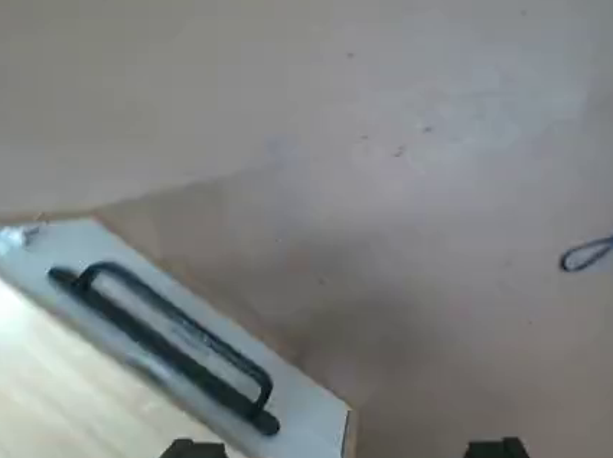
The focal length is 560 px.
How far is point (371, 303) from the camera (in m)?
0.573
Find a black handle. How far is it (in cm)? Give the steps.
Pixel: (80, 285)
Edges: (159, 357), (189, 315)
Apparent span = √((189 - 159)² + (357 - 315)²) = 52 px
True span ≈ 3.8 cm
Distance = focal length × true span / apparent span = 560 × 3.8 / 52 = 40.9 cm
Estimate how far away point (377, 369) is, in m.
0.585
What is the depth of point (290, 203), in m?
0.556
